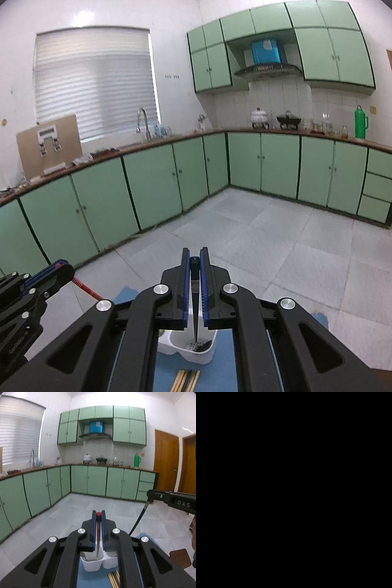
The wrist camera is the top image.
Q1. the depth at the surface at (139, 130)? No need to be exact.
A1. 1.7 m

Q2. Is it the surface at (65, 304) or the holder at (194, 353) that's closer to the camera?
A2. the holder at (194, 353)

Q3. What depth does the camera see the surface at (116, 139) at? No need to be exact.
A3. 1.8 m

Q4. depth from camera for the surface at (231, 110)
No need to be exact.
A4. 2.6 m

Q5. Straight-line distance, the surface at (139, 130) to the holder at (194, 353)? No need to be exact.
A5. 1.8 m

